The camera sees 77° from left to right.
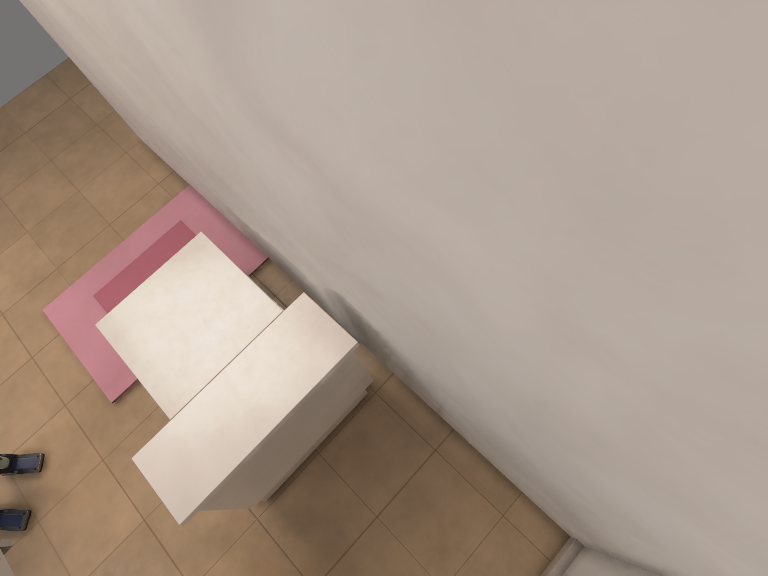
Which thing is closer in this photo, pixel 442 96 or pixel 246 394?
pixel 442 96

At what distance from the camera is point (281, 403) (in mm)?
1246

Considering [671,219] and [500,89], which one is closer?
[671,219]

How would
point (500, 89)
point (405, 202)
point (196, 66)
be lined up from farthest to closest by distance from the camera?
point (196, 66) → point (405, 202) → point (500, 89)

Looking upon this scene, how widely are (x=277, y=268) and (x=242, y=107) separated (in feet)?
4.82

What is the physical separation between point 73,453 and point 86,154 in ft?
4.95

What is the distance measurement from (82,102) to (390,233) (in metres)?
2.83

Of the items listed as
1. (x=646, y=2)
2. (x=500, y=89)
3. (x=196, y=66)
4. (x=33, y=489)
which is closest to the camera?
(x=646, y=2)

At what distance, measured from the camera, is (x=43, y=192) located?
244.9 centimetres

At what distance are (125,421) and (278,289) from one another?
0.79m

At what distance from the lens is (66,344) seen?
208.7 centimetres

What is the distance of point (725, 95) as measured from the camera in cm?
17.8

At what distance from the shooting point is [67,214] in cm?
237.1

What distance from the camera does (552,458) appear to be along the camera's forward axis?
0.87m

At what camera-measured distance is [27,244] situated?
2.33m

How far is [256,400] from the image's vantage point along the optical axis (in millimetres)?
1258

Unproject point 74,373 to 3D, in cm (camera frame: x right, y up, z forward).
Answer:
(-129.0, -35.6, 202.7)

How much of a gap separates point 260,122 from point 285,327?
760 mm

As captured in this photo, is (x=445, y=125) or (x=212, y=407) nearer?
(x=445, y=125)

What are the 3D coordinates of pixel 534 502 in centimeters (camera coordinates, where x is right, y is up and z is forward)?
(49.5, -70.5, 159.9)

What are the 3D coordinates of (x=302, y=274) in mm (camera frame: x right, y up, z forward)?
(-275, 45, 1639)

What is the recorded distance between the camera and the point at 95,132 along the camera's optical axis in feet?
8.42

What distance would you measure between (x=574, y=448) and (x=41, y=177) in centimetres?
281.9
